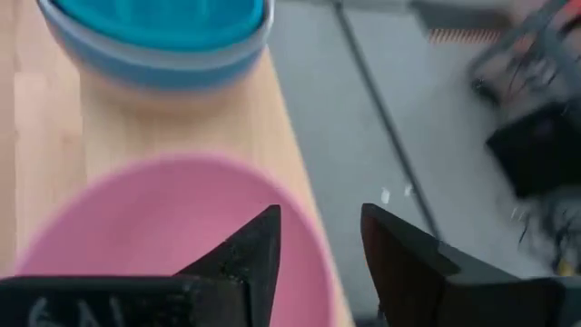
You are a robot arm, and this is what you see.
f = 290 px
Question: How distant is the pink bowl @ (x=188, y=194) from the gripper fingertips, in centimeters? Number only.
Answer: 11.5

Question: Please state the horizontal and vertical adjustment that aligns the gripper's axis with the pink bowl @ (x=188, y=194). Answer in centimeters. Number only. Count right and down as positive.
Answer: [-7.9, 3.0]

